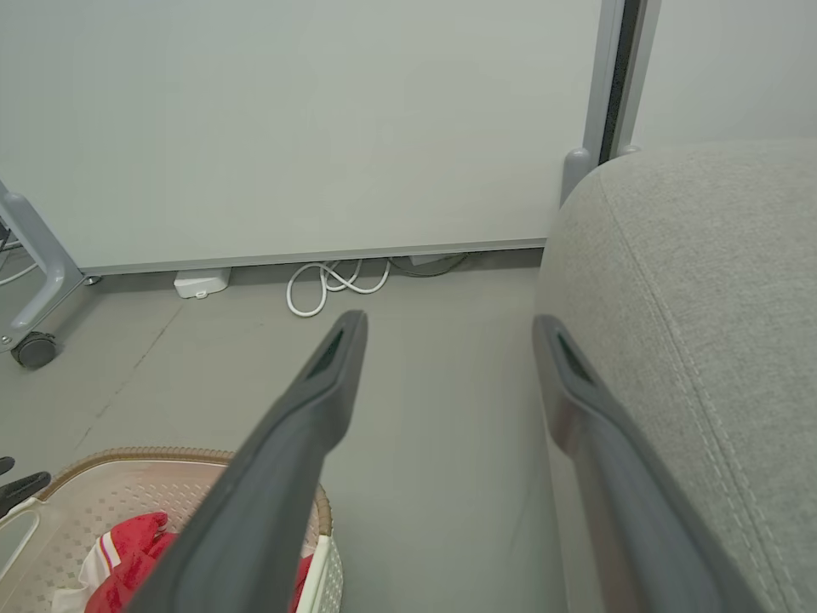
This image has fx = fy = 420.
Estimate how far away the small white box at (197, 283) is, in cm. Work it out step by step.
True size: about 9.8 cm
Edge pixels: (174, 285), (228, 282)
Size in the image = sqrt((228 - 174)^2 + (285 - 282)^2) = 54 px
Depth = focal length * true size / size in the image = 420 * 9.8 / 54 = 76.2 cm
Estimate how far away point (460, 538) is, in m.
0.449
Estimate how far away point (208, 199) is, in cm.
67.4
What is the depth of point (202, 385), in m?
0.632
